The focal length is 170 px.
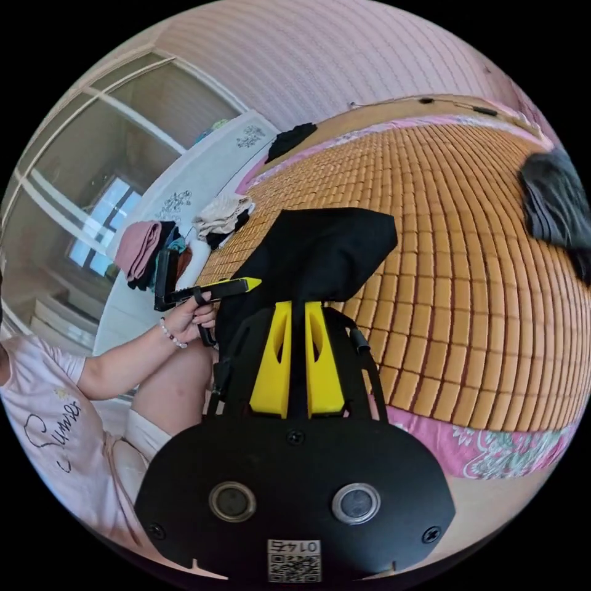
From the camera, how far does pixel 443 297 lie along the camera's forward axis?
17.5 centimetres

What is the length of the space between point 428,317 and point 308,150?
1.029m

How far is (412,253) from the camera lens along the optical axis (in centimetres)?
22.3

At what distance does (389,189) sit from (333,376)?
404 mm

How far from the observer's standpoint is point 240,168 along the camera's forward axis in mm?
1135

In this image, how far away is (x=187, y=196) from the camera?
92.8 cm

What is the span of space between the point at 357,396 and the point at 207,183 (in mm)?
1476

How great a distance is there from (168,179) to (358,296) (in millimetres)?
1388

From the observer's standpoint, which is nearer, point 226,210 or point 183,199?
point 226,210

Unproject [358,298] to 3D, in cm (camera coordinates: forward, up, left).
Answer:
(24.8, 0.4, -9.2)

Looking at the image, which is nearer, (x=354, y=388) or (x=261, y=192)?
(x=354, y=388)

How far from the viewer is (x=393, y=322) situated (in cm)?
20.4

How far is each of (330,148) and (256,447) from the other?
3.088 feet

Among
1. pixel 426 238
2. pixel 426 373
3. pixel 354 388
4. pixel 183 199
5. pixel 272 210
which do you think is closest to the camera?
pixel 354 388

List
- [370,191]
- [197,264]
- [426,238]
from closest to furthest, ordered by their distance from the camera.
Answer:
1. [426,238]
2. [370,191]
3. [197,264]

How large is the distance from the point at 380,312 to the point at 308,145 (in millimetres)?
1123

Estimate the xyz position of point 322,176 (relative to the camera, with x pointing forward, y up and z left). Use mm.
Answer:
(493, 424, -86)

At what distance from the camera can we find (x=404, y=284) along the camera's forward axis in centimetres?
21.5

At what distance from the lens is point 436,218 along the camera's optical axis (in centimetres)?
21.2

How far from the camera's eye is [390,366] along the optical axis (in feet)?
0.604

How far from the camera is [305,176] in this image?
0.566 meters

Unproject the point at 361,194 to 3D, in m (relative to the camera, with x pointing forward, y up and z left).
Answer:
(0.347, 0.254, -0.153)

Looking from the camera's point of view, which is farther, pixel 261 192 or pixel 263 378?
pixel 261 192
